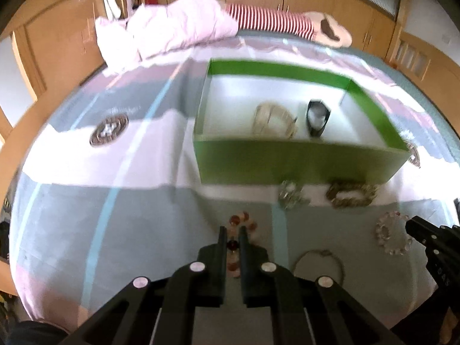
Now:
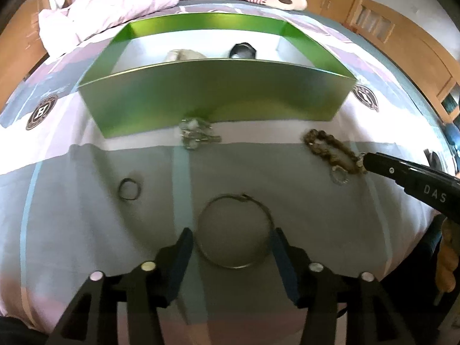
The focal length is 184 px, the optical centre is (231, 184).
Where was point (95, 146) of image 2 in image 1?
[196, 192]
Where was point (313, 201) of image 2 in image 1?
[369, 255]
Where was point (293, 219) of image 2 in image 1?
[355, 269]
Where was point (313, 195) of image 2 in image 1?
[369, 250]
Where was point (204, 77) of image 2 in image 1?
[311, 154]
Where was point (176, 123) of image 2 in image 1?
[272, 182]
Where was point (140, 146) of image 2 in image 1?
[241, 199]
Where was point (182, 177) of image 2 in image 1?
[281, 233]
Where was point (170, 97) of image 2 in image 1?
[279, 165]
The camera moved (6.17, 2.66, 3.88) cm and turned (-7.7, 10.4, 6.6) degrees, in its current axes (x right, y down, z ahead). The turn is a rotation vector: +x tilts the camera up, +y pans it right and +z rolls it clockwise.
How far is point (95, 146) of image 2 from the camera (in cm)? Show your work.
Match in image 1: (196, 192)
Lens distortion: too large to triangulate
Depth by eye ≈ 14.5 cm
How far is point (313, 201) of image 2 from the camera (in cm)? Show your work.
Match in image 1: (369, 255)
Lens distortion: too large to triangulate
Depth by eye ≈ 15.3 cm
